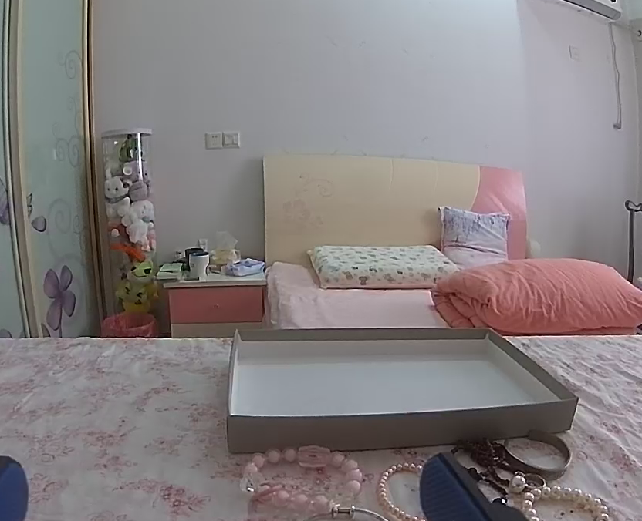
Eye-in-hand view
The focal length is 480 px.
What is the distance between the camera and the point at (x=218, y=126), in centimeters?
232.2
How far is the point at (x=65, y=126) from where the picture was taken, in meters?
1.867
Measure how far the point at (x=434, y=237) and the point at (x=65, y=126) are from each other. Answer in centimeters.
191.5
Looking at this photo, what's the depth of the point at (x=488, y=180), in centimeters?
253.5
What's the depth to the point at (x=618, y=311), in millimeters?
1341
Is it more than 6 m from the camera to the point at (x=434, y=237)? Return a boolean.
false
